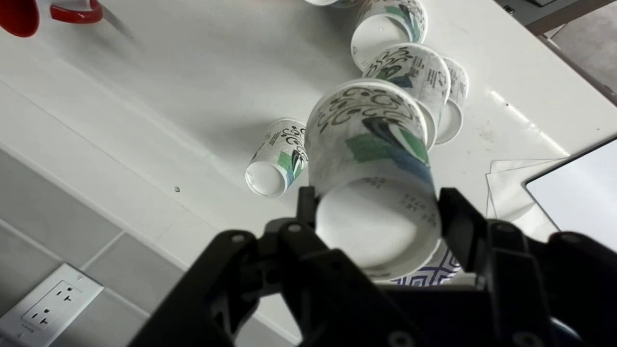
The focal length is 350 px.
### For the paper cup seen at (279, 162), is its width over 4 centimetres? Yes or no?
Yes.

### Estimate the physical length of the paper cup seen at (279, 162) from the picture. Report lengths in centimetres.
About 12.7 centimetres.

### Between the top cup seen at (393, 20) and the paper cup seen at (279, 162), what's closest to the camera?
The top cup.

